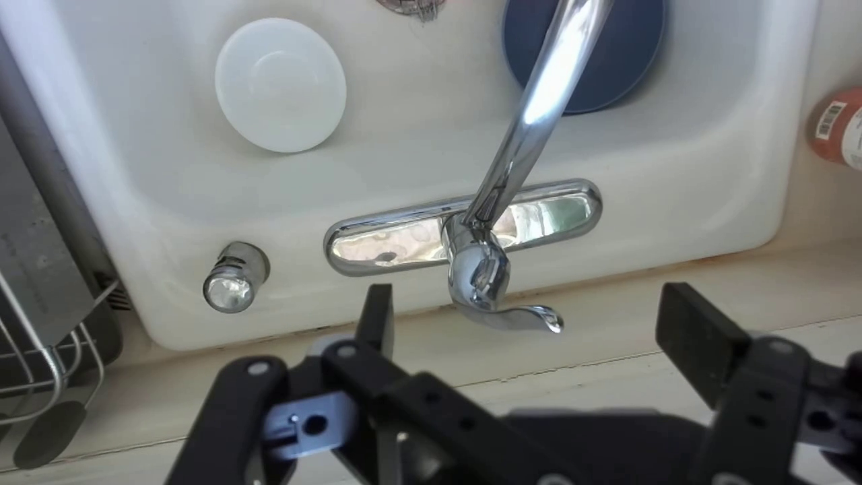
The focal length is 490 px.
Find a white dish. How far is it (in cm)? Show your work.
Pixel: (282, 85)
Endpoints: (236, 130), (325, 40)
Span in the image = √((325 − 236)² + (130 − 40)²) = 127 px
Physical span ≈ 13.7 cm
Distance = focal length × physical span / span in the image = 490 × 13.7 / 127 = 52.9 cm
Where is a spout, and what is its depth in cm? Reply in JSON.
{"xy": [536, 112], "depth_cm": 30.0}
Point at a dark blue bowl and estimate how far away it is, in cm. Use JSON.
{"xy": [620, 60], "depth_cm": 53.0}
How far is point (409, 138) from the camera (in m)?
0.563
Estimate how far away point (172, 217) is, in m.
0.427
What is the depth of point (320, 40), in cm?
52.5
